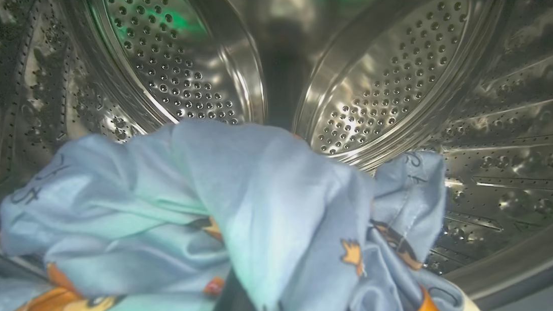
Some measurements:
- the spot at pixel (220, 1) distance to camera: 29.8 cm
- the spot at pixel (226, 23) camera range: 31.1 cm
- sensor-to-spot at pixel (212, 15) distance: 31.0 cm
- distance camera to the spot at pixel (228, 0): 29.5 cm
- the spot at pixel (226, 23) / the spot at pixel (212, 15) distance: 1.8 cm
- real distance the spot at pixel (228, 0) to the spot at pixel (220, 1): 1.0 cm
